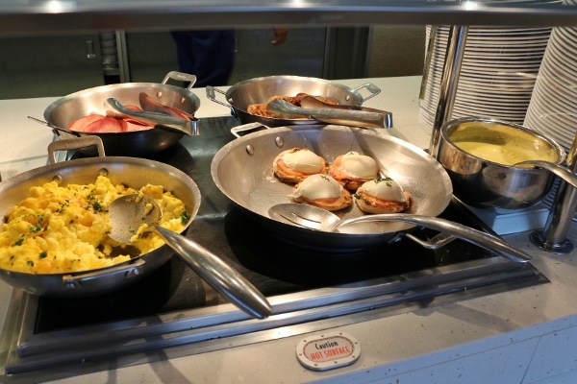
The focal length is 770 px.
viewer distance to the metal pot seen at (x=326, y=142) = 112 centimeters.
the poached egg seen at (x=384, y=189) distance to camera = 98 centimeters.
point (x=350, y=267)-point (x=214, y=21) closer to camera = Point (x=214, y=21).
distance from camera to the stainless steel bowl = 95 centimeters.
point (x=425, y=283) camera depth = 89 centimeters.
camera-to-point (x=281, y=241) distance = 94 centimeters.
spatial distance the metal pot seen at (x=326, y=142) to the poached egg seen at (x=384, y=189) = 17 centimeters.
